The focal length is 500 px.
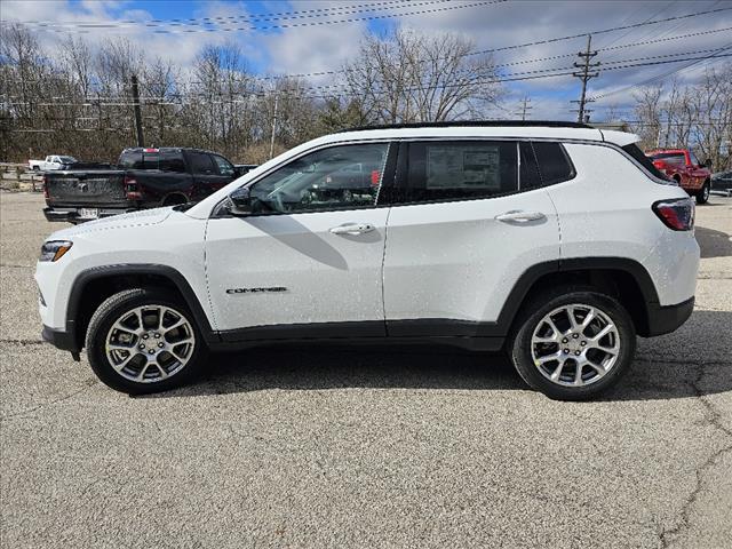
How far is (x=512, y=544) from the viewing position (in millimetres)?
2186

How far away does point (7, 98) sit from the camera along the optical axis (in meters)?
48.0

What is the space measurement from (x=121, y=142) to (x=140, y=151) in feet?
142

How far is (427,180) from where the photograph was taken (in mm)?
3404

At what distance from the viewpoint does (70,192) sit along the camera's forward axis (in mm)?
8984

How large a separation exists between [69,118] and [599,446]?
5471 centimetres

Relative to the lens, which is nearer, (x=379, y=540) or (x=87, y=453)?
(x=379, y=540)

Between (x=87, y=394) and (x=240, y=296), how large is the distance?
1.40m

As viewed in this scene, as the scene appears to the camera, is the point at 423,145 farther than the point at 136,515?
Yes

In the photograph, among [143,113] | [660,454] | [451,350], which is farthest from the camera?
[143,113]

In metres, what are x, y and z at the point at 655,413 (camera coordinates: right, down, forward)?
(1.88, 0.90, 3.28)

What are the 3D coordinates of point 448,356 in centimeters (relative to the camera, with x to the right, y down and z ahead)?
(71, 70, 429)

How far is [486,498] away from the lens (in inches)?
98.1

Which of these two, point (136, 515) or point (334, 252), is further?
point (334, 252)

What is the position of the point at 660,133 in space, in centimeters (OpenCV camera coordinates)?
(3462, -1661, 5931)

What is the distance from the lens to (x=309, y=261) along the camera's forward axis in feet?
11.0

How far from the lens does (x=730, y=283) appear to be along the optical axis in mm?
6797

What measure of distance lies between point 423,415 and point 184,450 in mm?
1478

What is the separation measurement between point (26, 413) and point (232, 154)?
56520 mm

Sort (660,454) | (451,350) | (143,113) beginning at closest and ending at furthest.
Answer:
(660,454)
(451,350)
(143,113)

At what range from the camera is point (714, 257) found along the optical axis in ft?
28.0

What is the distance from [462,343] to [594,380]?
919 mm

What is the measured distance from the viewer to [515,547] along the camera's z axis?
7.13 ft
